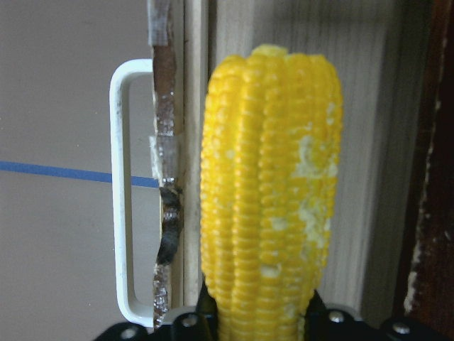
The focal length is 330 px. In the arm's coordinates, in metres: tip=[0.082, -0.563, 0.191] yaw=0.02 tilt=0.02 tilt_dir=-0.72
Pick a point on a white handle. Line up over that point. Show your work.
White handle: pixel (137, 312)
Going straight down, the gripper lands at: (254, 289)
Error right in the picture: about -0.073 m
Error up in the picture: about -0.041 m
Picture right, in the arm's axes = (cos(yaw), sin(yaw)) = (cos(0.02), sin(0.02)) = (1.000, 0.020)
Picture up, in the arm's axes = (-sin(yaw), cos(yaw)) = (-0.020, 1.000)
Move = error right * picture right + error up * picture up = -0.073 * (1.000, 0.020) + (-0.041) * (-0.020, 1.000) = (-0.072, -0.042) m
New position = tip + move = (0.082, -0.563) + (-0.072, -0.042) = (0.010, -0.605) m
Distance to move = sqrt((-0.072)^2 + (-0.042)^2) = 0.083 m
Already lined up (within 0.02 m)? 0.083 >= 0.02, so no
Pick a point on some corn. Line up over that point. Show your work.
Corn: pixel (273, 126)
Going straight down, the gripper lands at: (254, 289)
Error right in the picture: about 0.004 m
Error up in the picture: about 0.078 m
Picture right, in the arm's axes = (cos(yaw), sin(yaw)) = (cos(0.02), sin(0.02)) = (1.000, 0.020)
Picture up, in the arm's axes = (-sin(yaw), cos(yaw)) = (-0.020, 1.000)
Move = error right * picture right + error up * picture up = 0.004 * (1.000, 0.020) + 0.078 * (-0.020, 1.000) = (0.002, 0.078) m
New position = tip + move = (0.082, -0.563) + (0.002, 0.078) = (0.084, -0.485) m
Distance to move = sqrt(0.002^2 + 0.078^2) = 0.078 m
Already lined up (within 0.02 m)? 0.078 >= 0.02, so no
